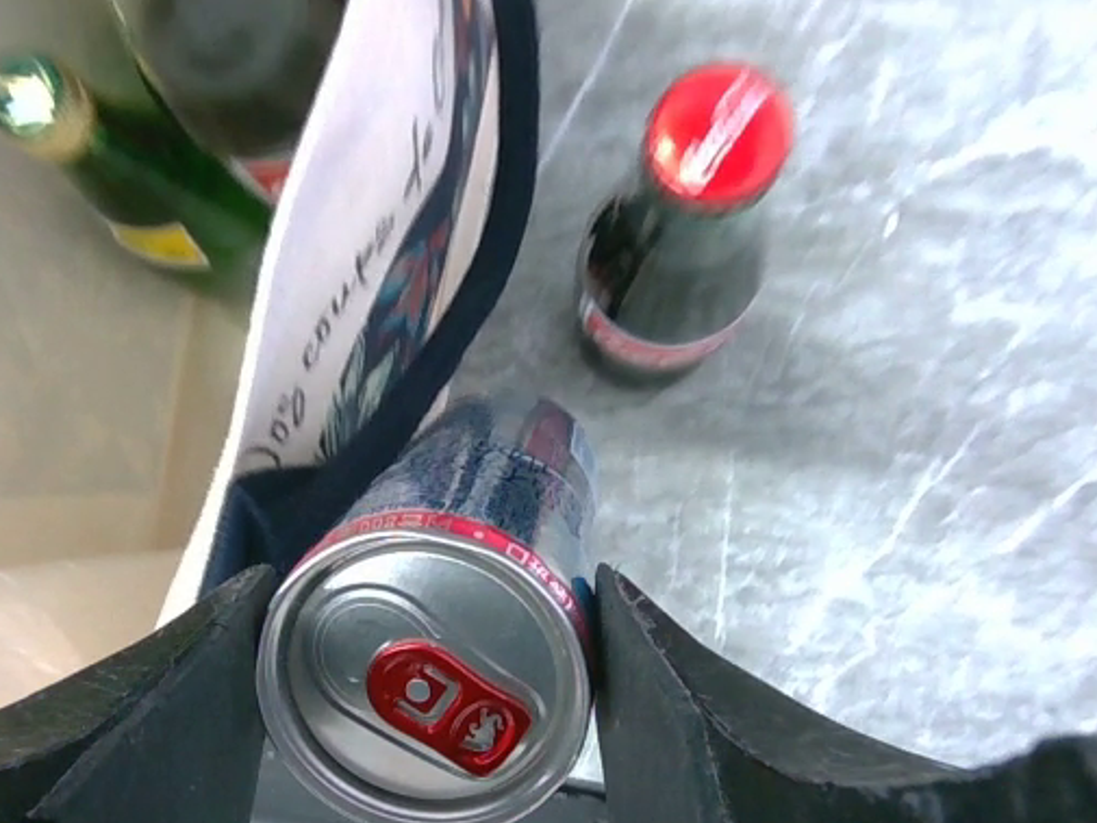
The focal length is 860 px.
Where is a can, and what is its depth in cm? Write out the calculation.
Location: (424, 659)
Opposite edges: (269, 614), (588, 621)
Size in pixels = sqrt((588 - 269)^2 + (621 - 614)^2) = 319 px
Actual size ≈ 4.8 cm
Distance = focal length * actual size / size in pixels = 860 * 4.8 / 319 = 12.9 cm
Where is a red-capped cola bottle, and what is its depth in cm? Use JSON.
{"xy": [670, 272], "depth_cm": 21.1}
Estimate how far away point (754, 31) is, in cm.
39.3
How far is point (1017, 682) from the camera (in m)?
0.382
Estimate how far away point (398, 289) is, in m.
0.262
